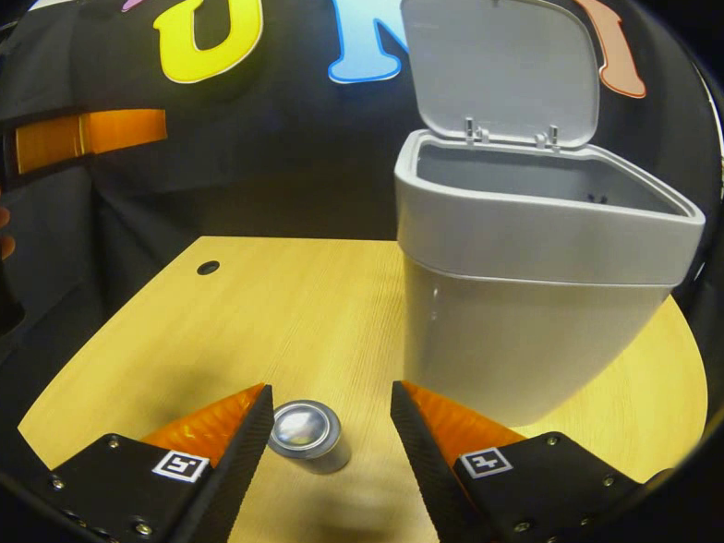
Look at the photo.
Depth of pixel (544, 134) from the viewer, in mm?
Roughly 223 mm
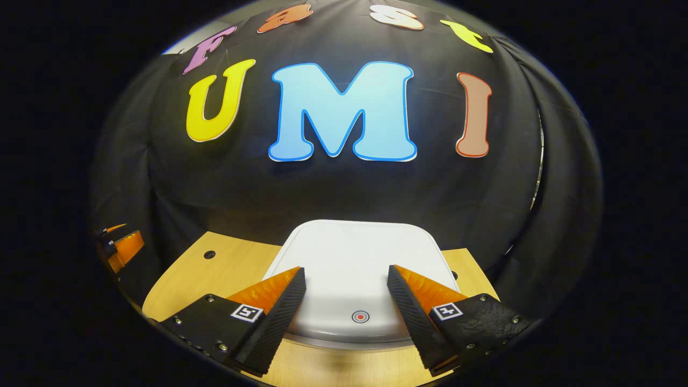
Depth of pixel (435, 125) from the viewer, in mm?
Roughly 344 mm
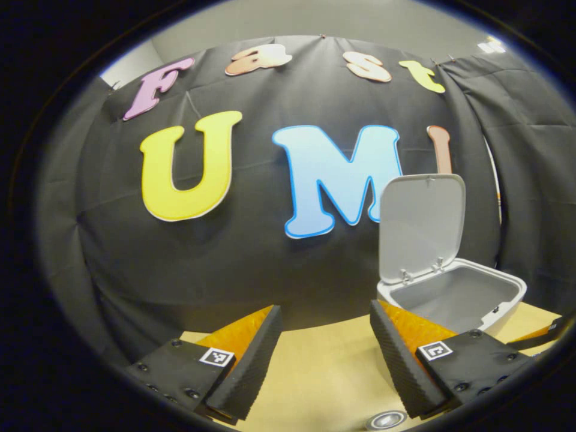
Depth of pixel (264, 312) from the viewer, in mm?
Roughly 120 mm
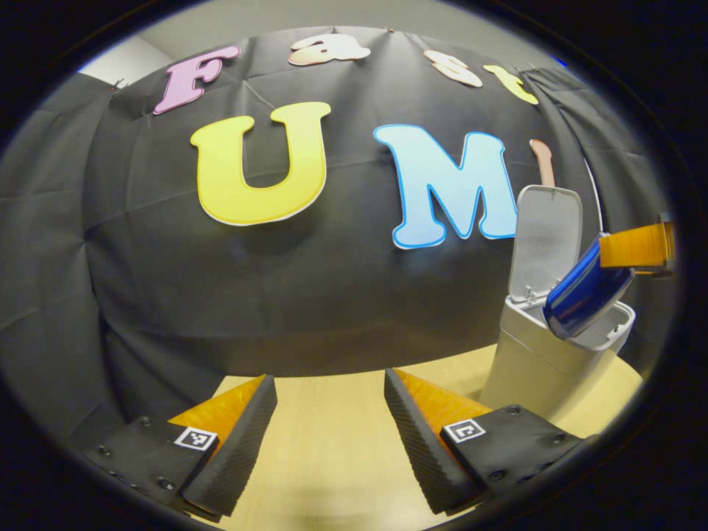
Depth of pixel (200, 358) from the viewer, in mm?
Roughly 495 mm
